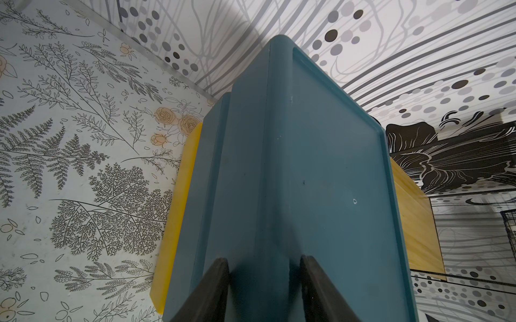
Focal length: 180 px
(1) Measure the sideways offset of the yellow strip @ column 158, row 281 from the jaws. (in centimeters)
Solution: Left by 11.4 cm.
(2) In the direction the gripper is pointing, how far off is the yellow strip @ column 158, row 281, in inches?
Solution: 2.4 in.
